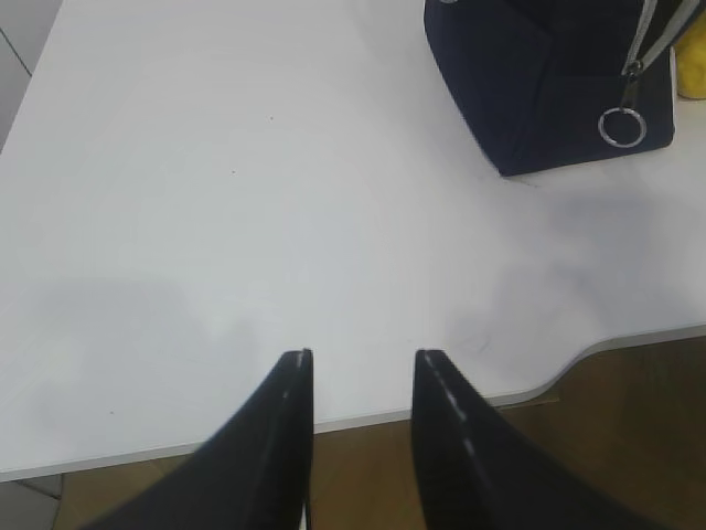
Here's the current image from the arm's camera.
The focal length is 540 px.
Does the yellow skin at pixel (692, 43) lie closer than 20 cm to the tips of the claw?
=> No
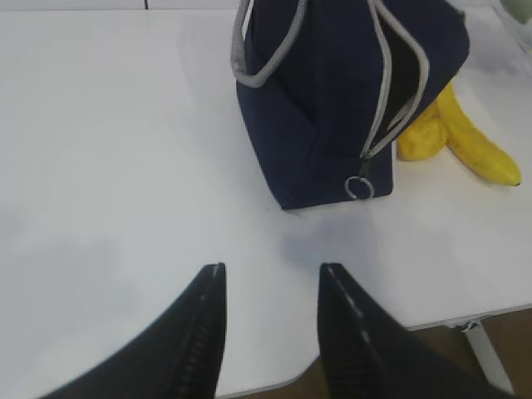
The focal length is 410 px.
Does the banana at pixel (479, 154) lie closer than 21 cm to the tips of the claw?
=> No
